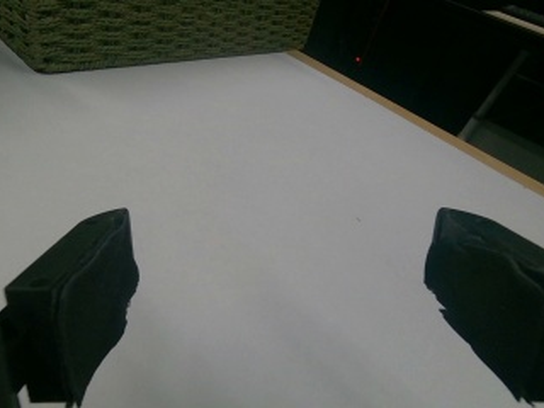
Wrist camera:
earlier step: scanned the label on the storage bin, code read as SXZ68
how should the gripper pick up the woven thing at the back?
grip it gently by its rim or side so the weave doesn't get crushed.
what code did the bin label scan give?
SXZ68
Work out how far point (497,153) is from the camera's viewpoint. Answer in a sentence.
I'd say 155cm.
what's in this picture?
a mostly empty white tabletop between two dark gripper fingers, with part of a green woven basket at the back and a dark area with a small red light beyond the table's edge.
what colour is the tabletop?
white, maybe slightly grey
